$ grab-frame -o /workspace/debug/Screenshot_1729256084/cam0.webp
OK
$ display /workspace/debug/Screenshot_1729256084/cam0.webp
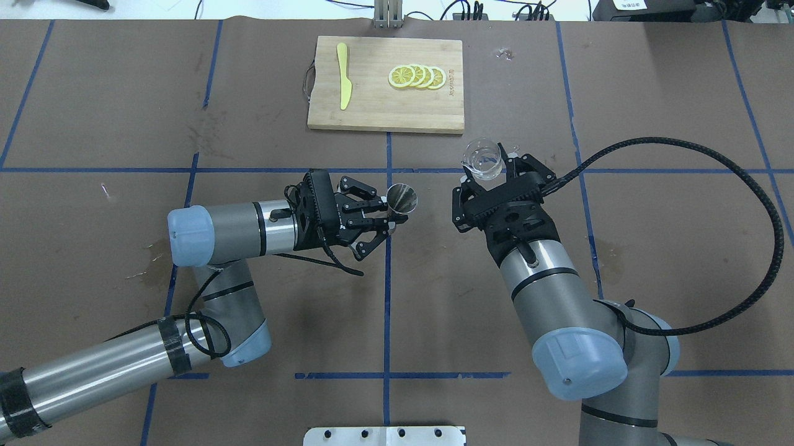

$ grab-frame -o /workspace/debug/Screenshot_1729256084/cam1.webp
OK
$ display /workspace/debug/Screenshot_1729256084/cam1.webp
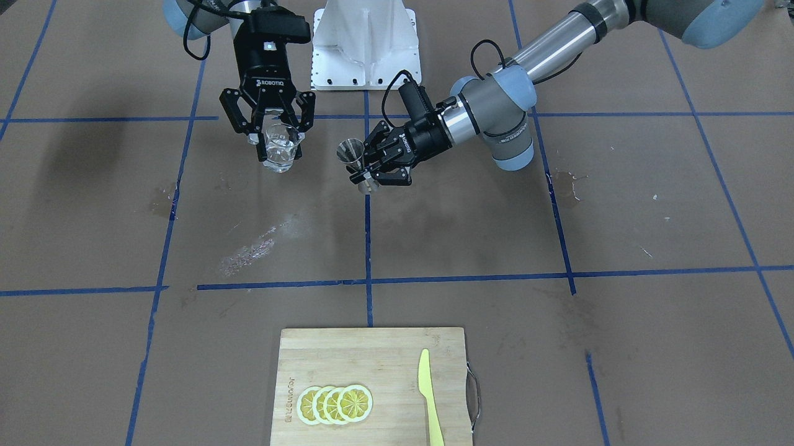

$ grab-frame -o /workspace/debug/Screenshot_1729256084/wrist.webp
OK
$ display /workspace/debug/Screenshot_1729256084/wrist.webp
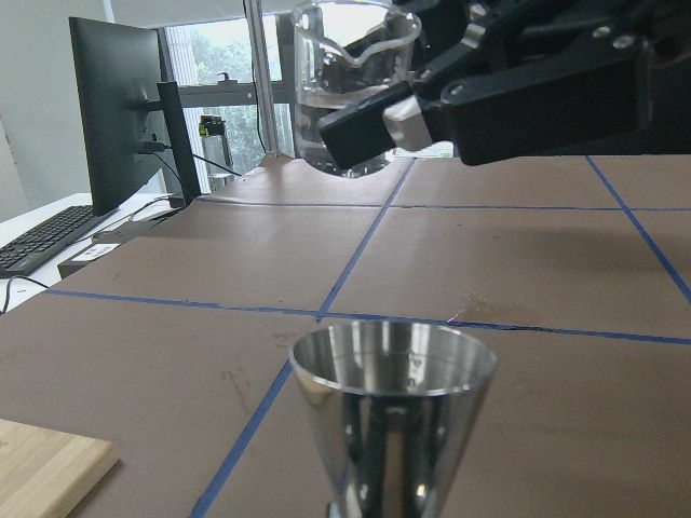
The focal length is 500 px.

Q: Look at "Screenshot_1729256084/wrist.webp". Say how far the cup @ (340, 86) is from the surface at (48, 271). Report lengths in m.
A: 1.029
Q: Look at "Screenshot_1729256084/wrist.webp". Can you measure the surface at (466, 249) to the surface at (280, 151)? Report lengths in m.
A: 0.761
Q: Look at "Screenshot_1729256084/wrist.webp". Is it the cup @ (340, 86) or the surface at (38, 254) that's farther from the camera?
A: surface at (38, 254)
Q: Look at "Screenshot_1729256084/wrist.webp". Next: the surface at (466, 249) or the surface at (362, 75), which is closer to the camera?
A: surface at (362, 75)
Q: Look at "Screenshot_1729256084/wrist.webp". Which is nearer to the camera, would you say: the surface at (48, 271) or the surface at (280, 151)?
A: surface at (48, 271)
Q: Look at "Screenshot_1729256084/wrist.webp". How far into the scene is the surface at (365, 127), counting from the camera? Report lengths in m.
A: 0.181
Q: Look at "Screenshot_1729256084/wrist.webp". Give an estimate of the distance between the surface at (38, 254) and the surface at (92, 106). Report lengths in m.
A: 0.415
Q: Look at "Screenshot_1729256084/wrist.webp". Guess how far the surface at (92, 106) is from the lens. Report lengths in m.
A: 0.818
